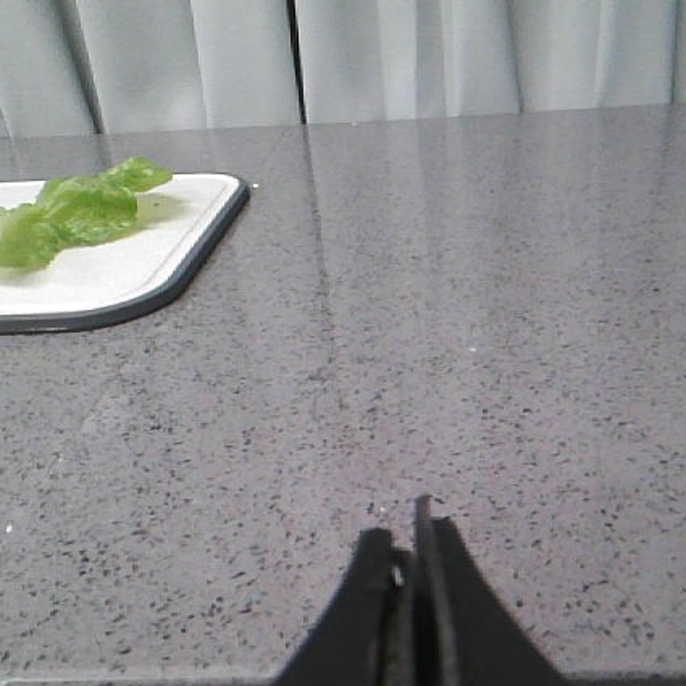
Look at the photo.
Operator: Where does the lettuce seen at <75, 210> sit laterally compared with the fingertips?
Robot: Estimate: 192 millimetres left.
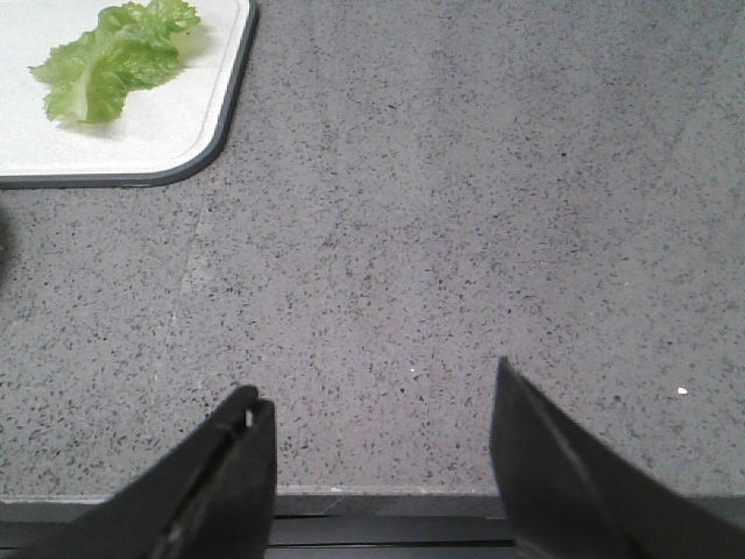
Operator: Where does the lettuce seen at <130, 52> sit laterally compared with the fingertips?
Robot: Estimate: 187 millimetres left.
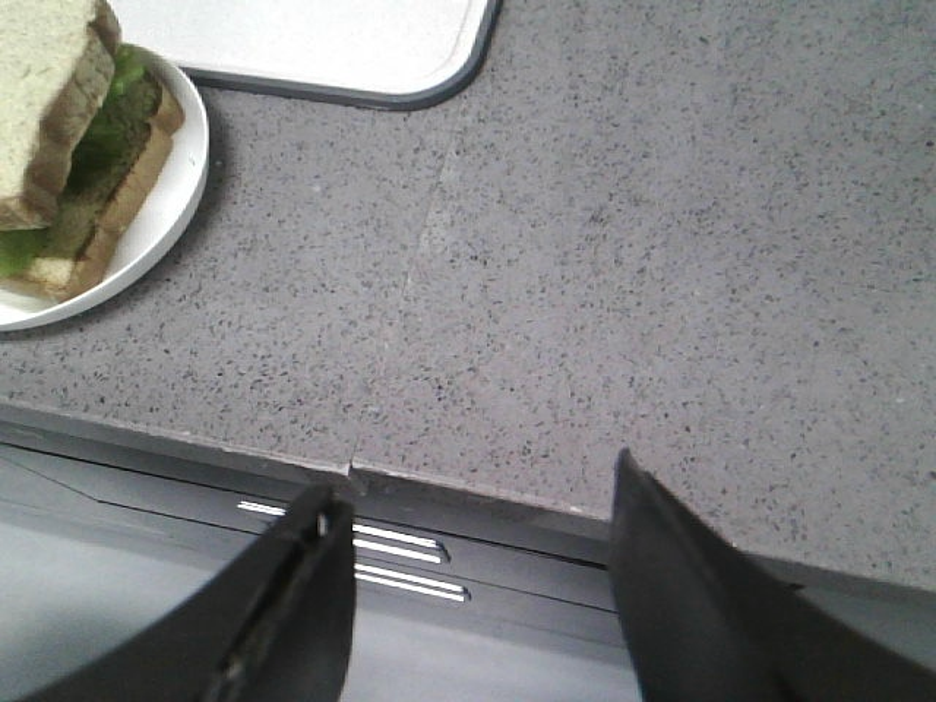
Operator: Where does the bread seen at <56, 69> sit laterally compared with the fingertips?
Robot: Estimate: 186 millimetres left.
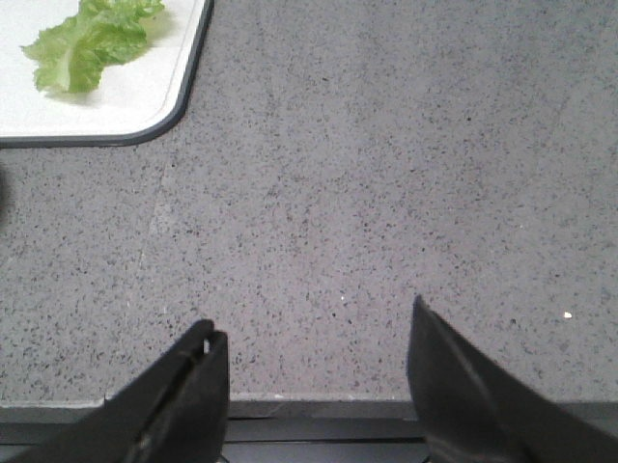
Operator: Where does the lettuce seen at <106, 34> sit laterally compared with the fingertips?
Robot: Estimate: 186 millimetres left.
